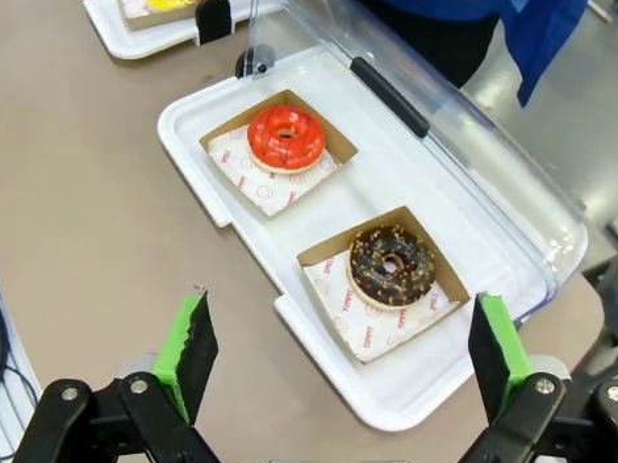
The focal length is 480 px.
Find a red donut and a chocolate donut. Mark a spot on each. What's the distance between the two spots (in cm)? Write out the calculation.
Red donut: at (285, 137), depth: about 55.5 cm
Chocolate donut: at (381, 246), depth: about 49.5 cm
Difference in the image plane: about 16.0 cm
Depth difference = 55.5 - 49.5 = 6.0 cm
Total distance = sqrt(difference in the image plane^2 + depth difference^2) = sqrt(16.0^2 + 6.0^2) = 17.1 cm
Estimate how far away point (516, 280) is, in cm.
53.1
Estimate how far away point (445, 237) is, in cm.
54.8
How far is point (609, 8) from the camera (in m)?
2.86
